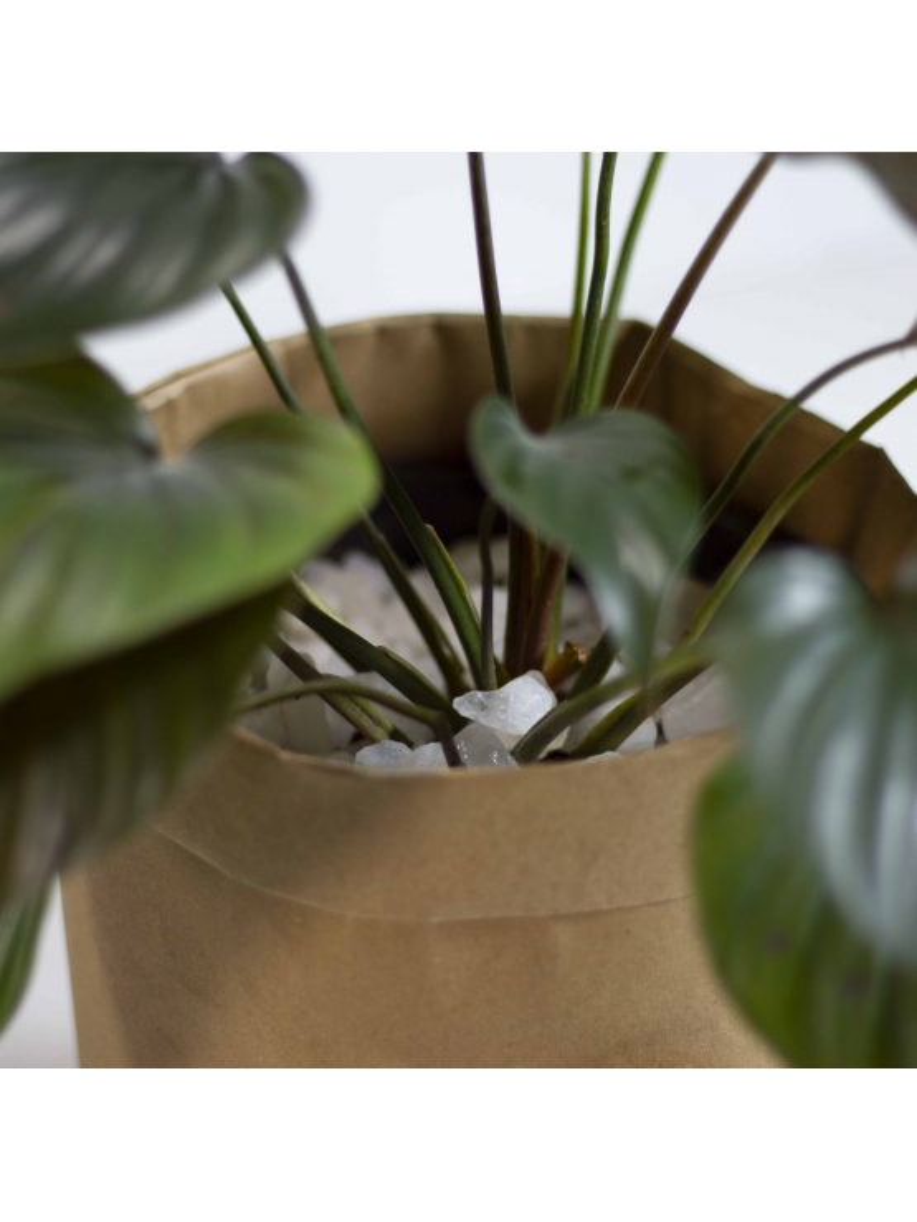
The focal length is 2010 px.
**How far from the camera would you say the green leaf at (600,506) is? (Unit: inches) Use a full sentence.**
The camera sees the green leaf at (600,506) at a depth of 16.2 in.

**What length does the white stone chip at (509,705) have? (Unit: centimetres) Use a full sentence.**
Based on the photo, the length of the white stone chip at (509,705) is estimated at 2.6 cm.

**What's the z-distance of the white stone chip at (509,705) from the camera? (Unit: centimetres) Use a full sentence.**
The estimated depth of the white stone chip at (509,705) from the camera is 55.6 cm.

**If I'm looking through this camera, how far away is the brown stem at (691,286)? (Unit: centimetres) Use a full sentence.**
Relative to the camera, the brown stem at (691,286) sits at a depth of 53.1 cm.

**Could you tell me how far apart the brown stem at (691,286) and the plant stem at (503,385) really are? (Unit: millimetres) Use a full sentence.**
The plant stem at (503,385) lies at a distance from the brown stem at (691,286) of about 66 mm.

